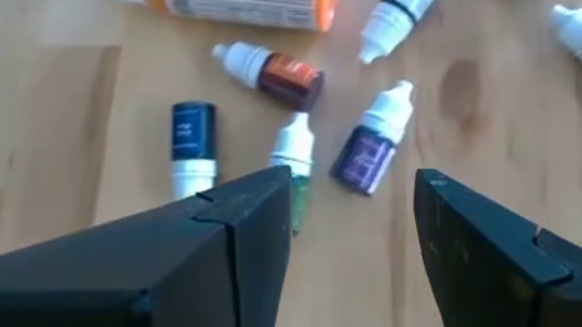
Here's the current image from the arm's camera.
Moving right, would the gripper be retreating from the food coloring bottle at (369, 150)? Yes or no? No
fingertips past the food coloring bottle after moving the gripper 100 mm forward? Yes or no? Yes
